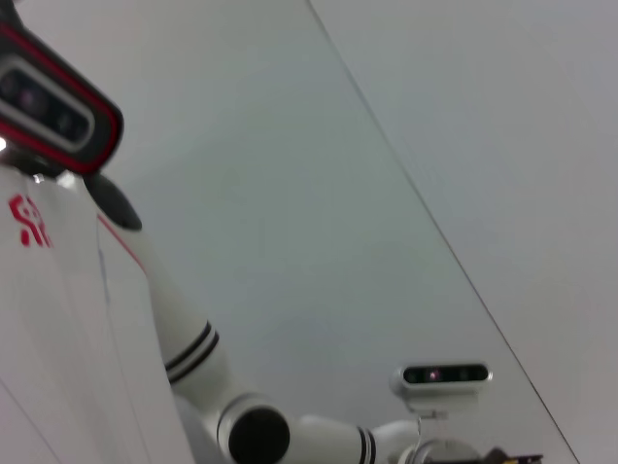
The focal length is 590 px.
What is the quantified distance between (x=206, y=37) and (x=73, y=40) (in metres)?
0.204

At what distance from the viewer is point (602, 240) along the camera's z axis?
2.679 ft

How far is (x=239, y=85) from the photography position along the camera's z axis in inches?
34.90

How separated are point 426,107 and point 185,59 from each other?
0.368 m

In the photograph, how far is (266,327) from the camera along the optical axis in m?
0.833

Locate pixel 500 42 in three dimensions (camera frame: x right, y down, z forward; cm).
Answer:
(28.1, -27.7, 86.6)

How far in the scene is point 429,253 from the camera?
2.743 ft

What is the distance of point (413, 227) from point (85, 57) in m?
0.556

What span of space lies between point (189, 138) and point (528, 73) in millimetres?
502

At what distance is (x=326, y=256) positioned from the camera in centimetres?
84.5

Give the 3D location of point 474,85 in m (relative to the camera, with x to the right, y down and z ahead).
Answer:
(0.242, -0.215, 0.863)

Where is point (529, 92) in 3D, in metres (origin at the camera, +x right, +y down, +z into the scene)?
(0.318, -0.201, 0.854)

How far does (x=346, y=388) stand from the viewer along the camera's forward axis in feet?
2.679

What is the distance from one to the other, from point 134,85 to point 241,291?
13.82 inches

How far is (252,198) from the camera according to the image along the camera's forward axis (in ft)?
2.825

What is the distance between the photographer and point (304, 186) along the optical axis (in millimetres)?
861

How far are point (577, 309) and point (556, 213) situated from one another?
13.6 centimetres

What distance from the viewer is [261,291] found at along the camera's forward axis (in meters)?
0.840
